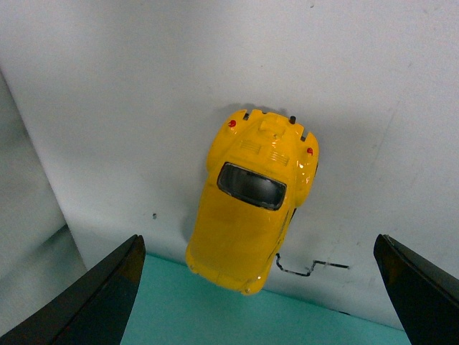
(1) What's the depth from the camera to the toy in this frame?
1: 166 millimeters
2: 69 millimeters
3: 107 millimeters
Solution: 3
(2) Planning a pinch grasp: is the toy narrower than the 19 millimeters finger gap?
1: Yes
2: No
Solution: 2
